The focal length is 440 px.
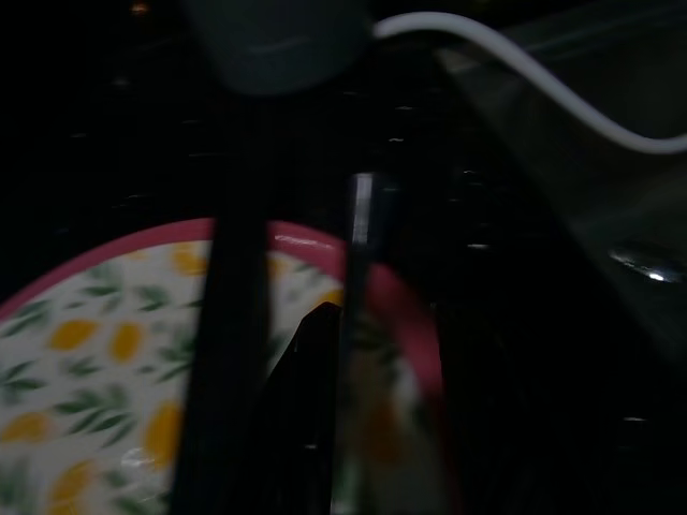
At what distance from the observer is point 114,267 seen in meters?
0.19

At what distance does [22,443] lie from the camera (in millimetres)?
155

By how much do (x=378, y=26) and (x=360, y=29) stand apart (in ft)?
0.09

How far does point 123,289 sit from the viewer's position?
18.4 centimetres

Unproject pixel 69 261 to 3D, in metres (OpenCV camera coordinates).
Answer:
(-0.138, 0.002, 0.209)

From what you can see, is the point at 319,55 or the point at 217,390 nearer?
the point at 217,390

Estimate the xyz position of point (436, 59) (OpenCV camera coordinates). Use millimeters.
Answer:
(53, -120, 260)

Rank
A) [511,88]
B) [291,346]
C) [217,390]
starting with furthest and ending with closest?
[511,88]
[217,390]
[291,346]

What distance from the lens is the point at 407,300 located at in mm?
142

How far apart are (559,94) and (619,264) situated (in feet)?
0.67

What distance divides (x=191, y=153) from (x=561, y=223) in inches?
7.57

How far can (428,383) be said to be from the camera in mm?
130

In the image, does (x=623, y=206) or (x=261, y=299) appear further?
(x=623, y=206)

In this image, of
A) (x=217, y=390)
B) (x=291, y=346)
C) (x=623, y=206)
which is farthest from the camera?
(x=623, y=206)

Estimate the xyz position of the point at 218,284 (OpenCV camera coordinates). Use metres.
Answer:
(-0.052, 0.011, 0.170)

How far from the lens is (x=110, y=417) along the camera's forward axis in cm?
15.6

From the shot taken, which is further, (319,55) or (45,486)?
(319,55)

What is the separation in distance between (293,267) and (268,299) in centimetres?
1.6

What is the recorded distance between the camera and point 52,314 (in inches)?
7.16

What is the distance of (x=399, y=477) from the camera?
12.6 cm

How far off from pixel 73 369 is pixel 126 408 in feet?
0.10

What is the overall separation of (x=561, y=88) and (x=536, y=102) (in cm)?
1.7

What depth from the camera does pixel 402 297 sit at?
0.467 ft
